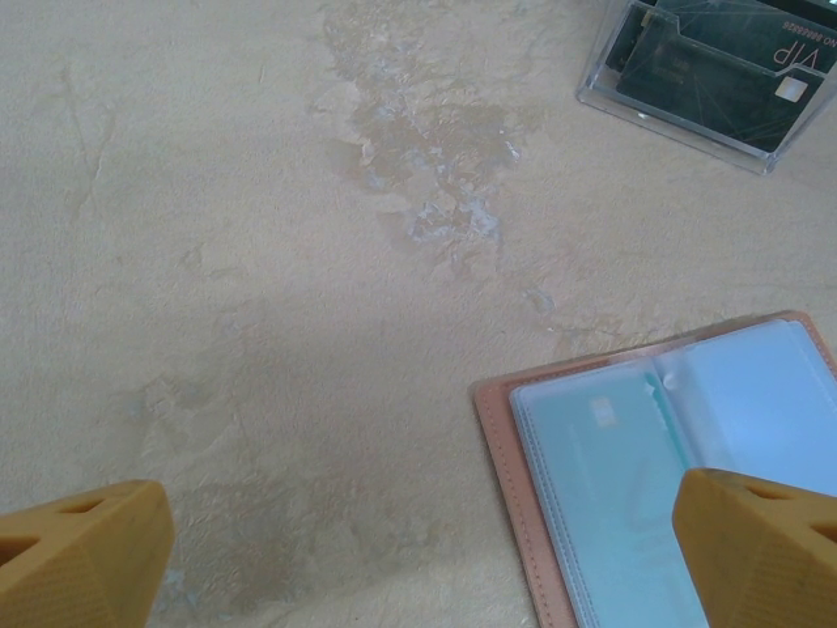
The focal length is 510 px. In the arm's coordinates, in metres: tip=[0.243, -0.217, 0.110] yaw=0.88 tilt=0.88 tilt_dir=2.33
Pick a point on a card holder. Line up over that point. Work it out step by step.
Card holder: pixel (495, 445)
Spot straight below the gripper: (377, 513)
Gap right in the image ≈ 0.044 m
Gap up in the image ≈ 0.025 m
Image right, in the arm's axes = (cos(yaw), sin(yaw)) = (cos(0.88), sin(0.88)) = (0.637, 0.771)
Image up, in the arm's axes = (-sin(yaw), cos(yaw)) = (-0.771, 0.637)
Move = gap right × image right + gap up × image up = 0.044 × (0.637, 0.771) + 0.025 × (-0.771, 0.637) = (0.009, 0.050) m
Target = tip + move = (0.243, -0.217) + (0.009, 0.050) = (0.252, -0.167) m
Distance to move = √(0.009² + 0.050²) = 0.051 m
Lined up to begin with (within 0.02 m)? 0.051 ≥ 0.02, so no
